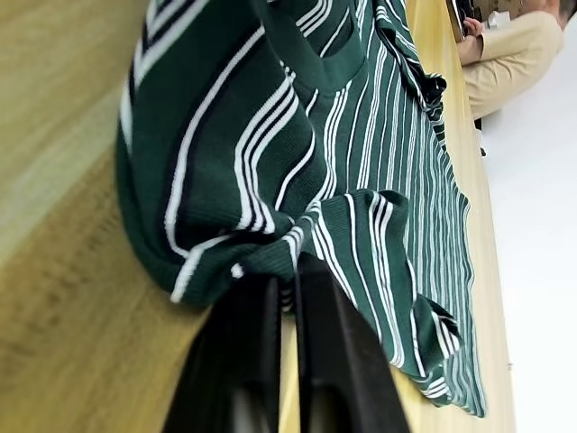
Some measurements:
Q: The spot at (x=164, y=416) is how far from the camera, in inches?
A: 2.5 in, roughly.
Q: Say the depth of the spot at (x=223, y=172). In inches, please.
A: It's about 3.0 in away.
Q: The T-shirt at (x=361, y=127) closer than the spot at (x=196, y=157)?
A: no
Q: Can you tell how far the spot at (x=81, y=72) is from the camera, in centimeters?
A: Depth: 6.3 cm.
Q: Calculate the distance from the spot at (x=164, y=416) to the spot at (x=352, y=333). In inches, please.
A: Straight line: 1.9 in.
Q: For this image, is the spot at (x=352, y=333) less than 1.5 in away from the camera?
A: no
